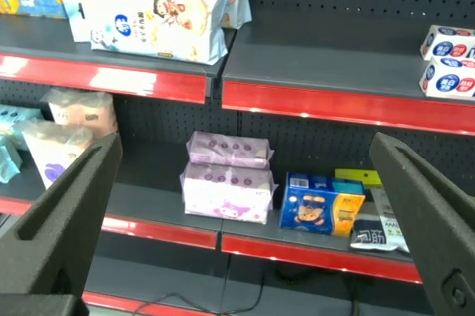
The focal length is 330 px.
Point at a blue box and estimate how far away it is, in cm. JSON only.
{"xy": [309, 201], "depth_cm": 69.2}
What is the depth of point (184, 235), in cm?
75.1
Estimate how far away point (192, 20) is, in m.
0.456
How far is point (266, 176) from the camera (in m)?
0.754
